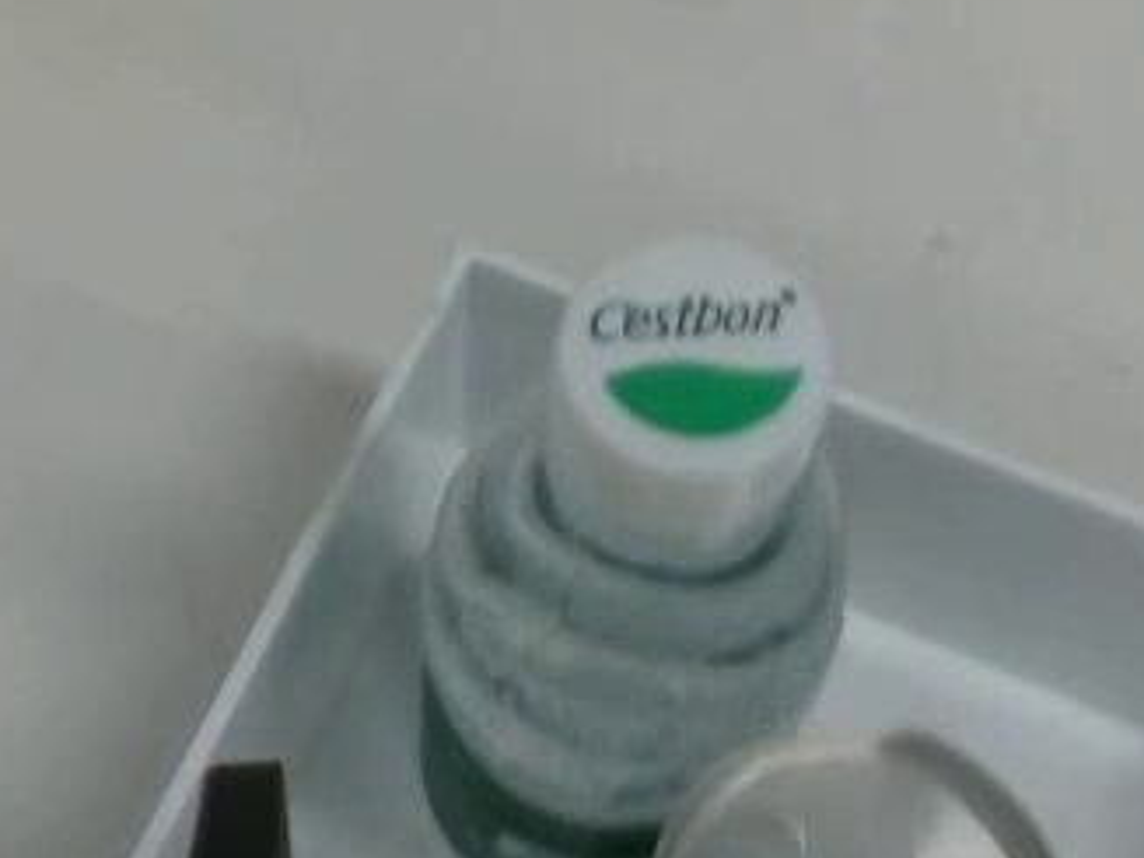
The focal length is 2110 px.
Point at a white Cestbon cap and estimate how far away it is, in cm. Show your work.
Location: (690, 386)
Edge pixels: (644, 565), (725, 242)
Apparent size = sqrt((725 - 644)**2 + (565 - 242)**2) = 333 px
True size ~ 3.7 cm
Depth = focal length * true size / apparent size = 2110 * 3.7 / 333 = 23.4 cm
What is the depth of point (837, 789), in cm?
25.8
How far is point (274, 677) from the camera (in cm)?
34.7
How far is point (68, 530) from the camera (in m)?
0.410
